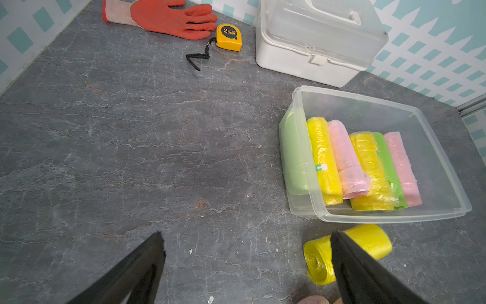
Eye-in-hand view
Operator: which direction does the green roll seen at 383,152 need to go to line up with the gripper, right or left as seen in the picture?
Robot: Left.
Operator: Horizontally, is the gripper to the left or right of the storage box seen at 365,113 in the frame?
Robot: Left.
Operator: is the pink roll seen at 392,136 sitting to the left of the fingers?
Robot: No.
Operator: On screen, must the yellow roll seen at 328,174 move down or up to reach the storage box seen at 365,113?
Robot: Up.
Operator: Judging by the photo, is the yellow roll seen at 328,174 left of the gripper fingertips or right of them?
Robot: Right.
